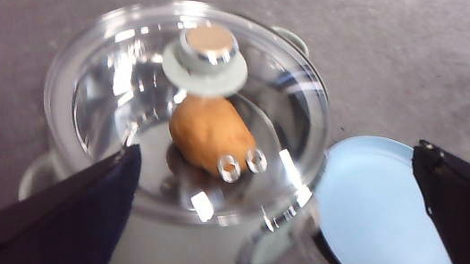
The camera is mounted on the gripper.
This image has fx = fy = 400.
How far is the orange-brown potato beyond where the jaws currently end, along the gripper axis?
21.7 centimetres
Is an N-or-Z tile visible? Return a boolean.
false
